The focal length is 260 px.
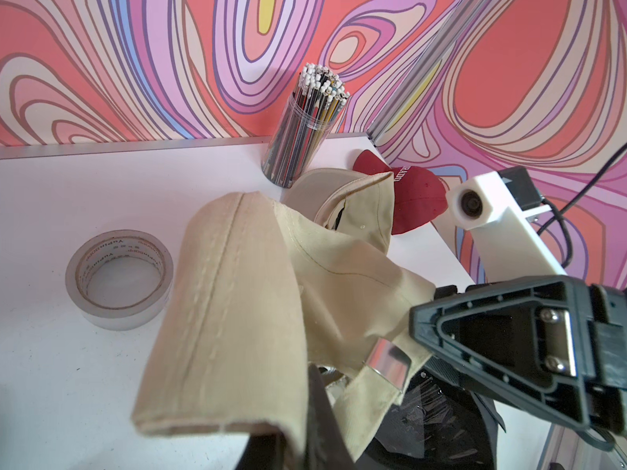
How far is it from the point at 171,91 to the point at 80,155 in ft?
0.523

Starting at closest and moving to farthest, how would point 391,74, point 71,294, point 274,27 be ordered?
point 71,294, point 274,27, point 391,74

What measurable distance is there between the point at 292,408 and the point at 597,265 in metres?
0.730

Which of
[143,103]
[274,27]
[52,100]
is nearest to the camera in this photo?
[52,100]

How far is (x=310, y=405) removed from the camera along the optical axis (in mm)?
72

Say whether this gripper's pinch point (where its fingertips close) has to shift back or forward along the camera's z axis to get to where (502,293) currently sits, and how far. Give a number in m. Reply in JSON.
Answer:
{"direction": "forward", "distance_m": 0.063}

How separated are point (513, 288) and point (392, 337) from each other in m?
0.073

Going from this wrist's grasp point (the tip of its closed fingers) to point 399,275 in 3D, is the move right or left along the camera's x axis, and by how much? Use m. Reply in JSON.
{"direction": "right", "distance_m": 0.070}

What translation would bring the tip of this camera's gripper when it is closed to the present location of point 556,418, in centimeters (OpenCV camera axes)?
(13.0, 3.8, 5.0)

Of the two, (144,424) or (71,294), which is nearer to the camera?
(144,424)

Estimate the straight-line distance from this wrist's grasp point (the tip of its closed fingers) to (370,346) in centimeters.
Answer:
9.6

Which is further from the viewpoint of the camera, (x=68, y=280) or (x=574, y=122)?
(x=574, y=122)

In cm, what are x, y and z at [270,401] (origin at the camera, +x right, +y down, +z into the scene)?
(-1.1, 3.9, 6.6)

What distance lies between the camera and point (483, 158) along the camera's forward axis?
649mm

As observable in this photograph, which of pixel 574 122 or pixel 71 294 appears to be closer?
pixel 71 294

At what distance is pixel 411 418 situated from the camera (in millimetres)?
367

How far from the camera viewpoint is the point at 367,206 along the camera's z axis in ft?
1.577

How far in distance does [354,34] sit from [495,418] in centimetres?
59.2

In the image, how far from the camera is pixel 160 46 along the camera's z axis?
0.340m

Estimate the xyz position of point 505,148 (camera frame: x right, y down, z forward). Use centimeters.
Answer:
(41.9, -17.8, 61.7)

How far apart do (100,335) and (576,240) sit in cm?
81.1

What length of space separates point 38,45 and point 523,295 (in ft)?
1.644

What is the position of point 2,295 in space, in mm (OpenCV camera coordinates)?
(-319, 59, 242)

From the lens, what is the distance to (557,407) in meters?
0.149

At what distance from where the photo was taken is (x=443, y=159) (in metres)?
0.717

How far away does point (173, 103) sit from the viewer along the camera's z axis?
41.3 centimetres

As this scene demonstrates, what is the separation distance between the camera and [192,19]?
0.340 m
